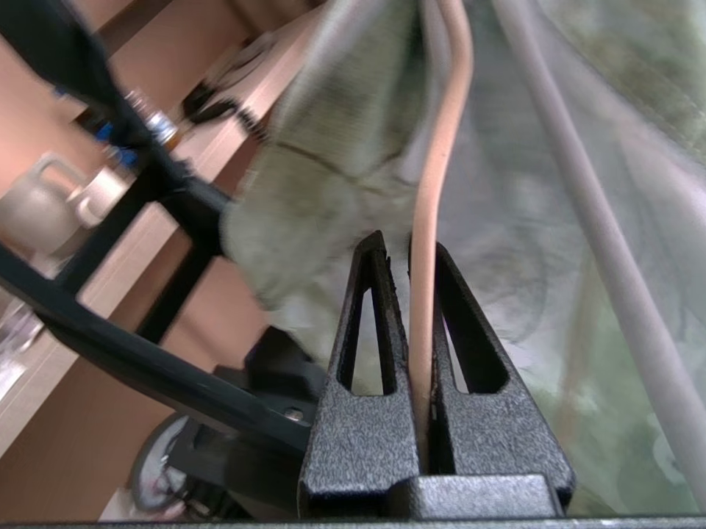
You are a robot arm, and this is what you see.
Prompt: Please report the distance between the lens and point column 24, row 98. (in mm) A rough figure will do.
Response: 949

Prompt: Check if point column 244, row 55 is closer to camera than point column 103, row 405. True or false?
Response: False.

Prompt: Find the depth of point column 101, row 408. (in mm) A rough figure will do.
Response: 1107

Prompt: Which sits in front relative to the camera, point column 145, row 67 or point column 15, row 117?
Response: point column 15, row 117

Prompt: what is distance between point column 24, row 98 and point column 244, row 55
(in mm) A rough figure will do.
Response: 572

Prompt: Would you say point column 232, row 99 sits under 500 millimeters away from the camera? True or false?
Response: False.

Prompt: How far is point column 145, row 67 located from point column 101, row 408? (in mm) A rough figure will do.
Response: 829

